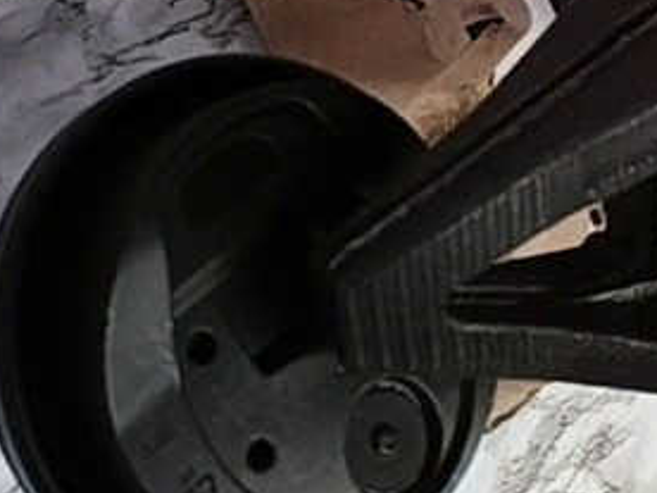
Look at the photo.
For this image, determine the depth of the spot at (329, 94). Use a full sentence.

From the viewpoint of this photo, the spot at (329, 94) is 118 mm away.

Assess if the spot at (543, 15) is at a larger distance from the camera than the spot at (117, 417).

Yep.

Is the spot at (336, 86) at a shallower depth than the spot at (84, 429)?

Nope.

I want to know how far the spot at (10, 89) is from the camera. Use a full sentence.

The camera sees the spot at (10, 89) at a depth of 209 mm.

From this vantage point, how far off is the spot at (605, 175)? Use a full sentence.

The spot at (605, 175) appears at a camera distance of 98 mm.

